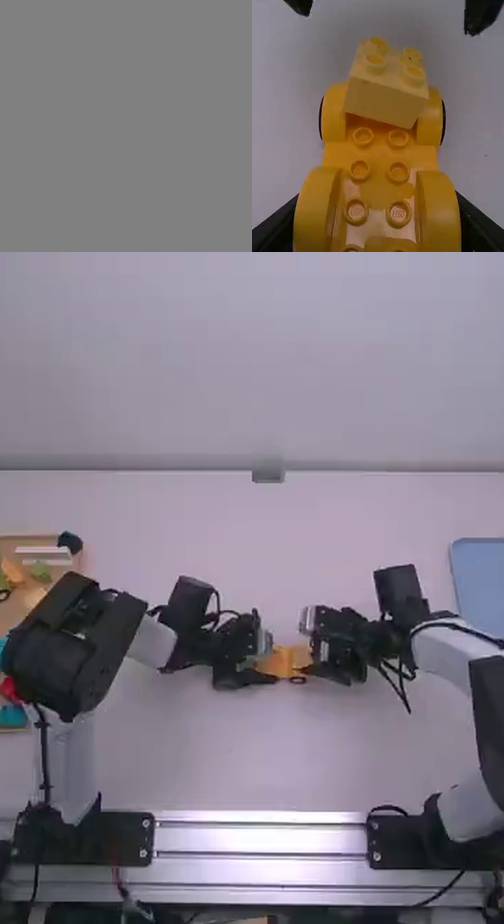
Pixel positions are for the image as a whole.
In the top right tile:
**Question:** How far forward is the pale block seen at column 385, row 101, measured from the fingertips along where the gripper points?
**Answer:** 0.4 inches ahead.

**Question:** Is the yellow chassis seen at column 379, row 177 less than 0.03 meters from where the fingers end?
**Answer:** Yes.

